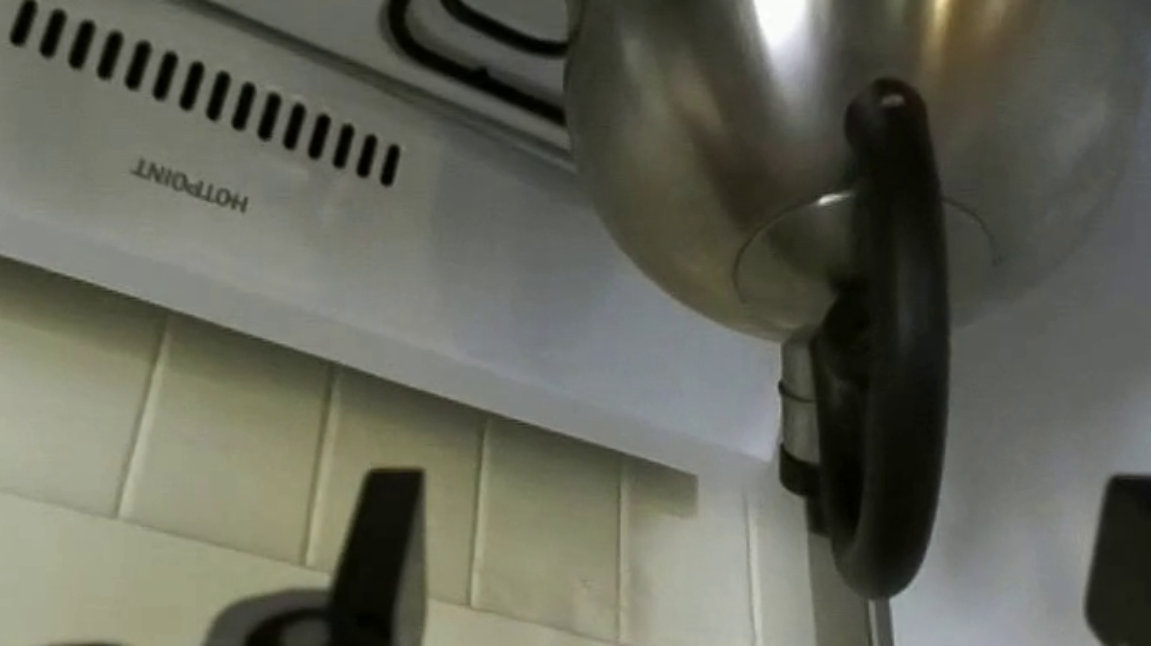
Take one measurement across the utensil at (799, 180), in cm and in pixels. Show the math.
Actual span: about 15.9 cm
Opposite edges: (584, 180), (1114, 180)
Span in the image = 1114 - 584 = 530 px
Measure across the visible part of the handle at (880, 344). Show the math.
Actual span: about 13.8 cm
Opposite edges: (880, 80), (880, 597)
Span in the image = 597 - 80 = 517 px
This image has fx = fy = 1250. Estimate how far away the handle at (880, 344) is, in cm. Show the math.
Distance = focal length * actual span / span in the image = 1250 * 13.8 / 517 = 33.4 cm
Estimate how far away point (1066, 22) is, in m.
0.347
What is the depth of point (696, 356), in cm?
58.1
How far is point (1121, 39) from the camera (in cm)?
35.7
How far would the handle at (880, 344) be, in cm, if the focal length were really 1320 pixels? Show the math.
Distance = focal length * actual span / span in the image = 1320 * 13.8 / 517 = 35.2 cm
